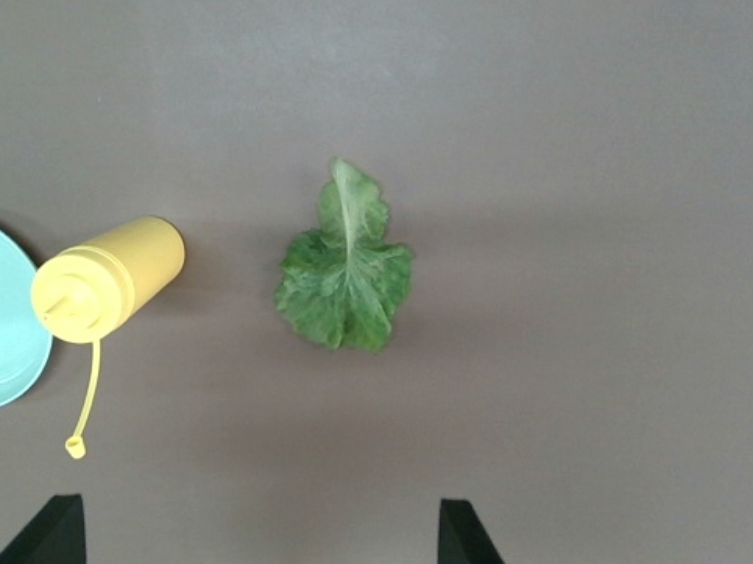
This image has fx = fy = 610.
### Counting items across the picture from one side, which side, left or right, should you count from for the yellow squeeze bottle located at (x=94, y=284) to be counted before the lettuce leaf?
left

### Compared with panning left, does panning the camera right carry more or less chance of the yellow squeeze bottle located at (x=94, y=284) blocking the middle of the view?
less

